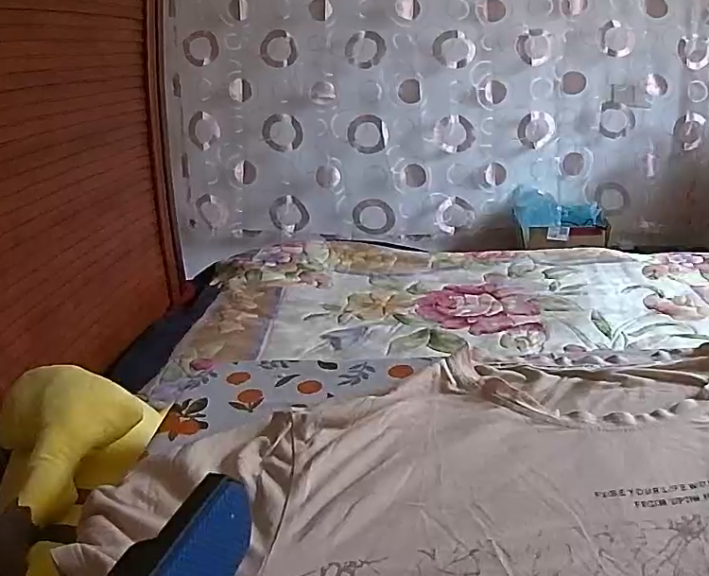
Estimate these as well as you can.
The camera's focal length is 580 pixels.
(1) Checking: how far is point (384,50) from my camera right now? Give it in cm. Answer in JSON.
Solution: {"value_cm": 197.9}
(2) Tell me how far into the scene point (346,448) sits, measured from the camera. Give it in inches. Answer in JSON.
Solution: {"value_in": 14.3}
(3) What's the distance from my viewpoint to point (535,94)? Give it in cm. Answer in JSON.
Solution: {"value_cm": 197.3}
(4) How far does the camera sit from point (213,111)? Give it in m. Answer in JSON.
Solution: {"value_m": 2.114}
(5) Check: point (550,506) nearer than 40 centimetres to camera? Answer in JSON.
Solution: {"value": true}
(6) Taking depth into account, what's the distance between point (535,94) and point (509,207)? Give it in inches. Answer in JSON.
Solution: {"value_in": 17.4}
